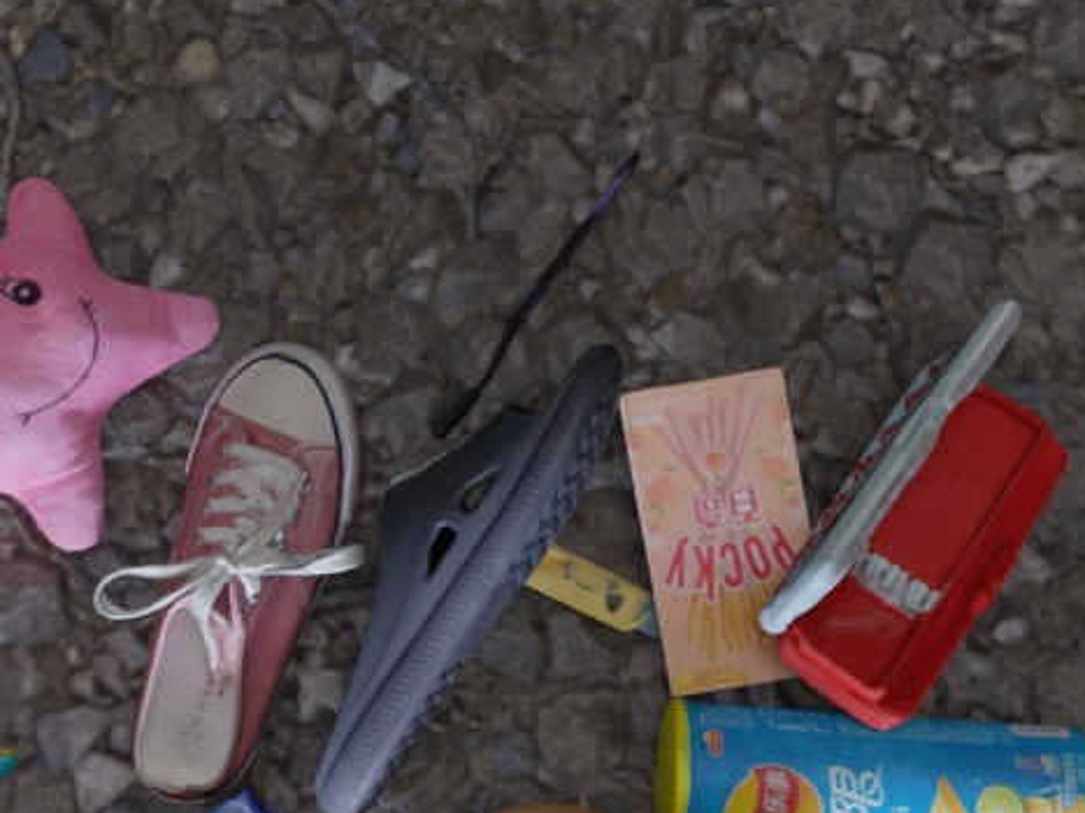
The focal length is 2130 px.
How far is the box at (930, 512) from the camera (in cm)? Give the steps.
Opposite edges: (1022, 307), (784, 664)
Real span across the line of sight ≈ 20.9 cm
Span in pixels = sqrt((1022 - 784)^2 + (664 - 307)^2) = 429 px
Depth = focal length * real span / span in pixels = 2130 * 20.9 / 429 = 103.8 cm
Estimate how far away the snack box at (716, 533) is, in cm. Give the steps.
Opposite edges: (699, 380), (751, 685)
Real span across the line of sight ≈ 15.7 cm
Span in pixels = sqrt((751 - 699)^2 + (685 - 380)^2) = 309 px
Depth = focal length * real span / span in pixels = 2130 * 15.7 / 309 = 108.2 cm
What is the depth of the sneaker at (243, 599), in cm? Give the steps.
Opposite edges: (342, 381), (133, 756)
Real span across the line of sight ≈ 21.2 cm
Span in pixels = sqrt((342 - 133)^2 + (756 - 381)^2) = 429 px
Depth = focal length * real span / span in pixels = 2130 * 21.2 / 429 = 105.3 cm
